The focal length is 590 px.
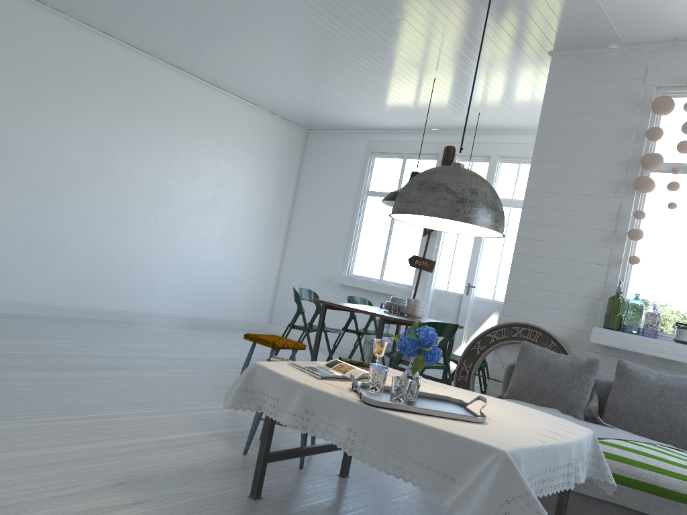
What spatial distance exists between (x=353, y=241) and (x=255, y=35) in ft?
13.0

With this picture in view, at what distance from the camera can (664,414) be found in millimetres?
4143

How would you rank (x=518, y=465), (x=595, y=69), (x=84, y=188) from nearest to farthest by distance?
(x=518, y=465)
(x=595, y=69)
(x=84, y=188)

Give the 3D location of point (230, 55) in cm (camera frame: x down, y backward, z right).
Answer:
(-268, -747, -142)

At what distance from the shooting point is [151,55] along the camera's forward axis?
812 centimetres

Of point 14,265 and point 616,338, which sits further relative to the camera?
point 14,265

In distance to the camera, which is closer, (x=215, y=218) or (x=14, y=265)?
(x=14, y=265)

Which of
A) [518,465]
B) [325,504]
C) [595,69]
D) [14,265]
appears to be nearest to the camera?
[518,465]

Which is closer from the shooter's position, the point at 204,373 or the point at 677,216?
the point at 677,216

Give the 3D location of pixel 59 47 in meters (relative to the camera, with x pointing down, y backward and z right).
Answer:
(-2.67, -7.19, -3.43)

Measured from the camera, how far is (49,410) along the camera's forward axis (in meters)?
3.87

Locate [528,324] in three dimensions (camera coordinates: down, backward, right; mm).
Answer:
(509, -5346, 1661)

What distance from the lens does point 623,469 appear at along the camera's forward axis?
11.5ft

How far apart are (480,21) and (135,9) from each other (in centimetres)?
381

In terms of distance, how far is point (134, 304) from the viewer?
8.50 meters

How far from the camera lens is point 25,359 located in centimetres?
511

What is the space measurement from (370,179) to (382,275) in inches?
64.1

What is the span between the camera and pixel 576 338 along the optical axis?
514cm

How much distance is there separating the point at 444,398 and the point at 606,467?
0.91m

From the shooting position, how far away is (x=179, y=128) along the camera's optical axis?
28.4ft

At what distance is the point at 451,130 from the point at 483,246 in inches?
72.8

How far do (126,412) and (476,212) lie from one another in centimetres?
284

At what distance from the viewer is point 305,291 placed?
7261 millimetres
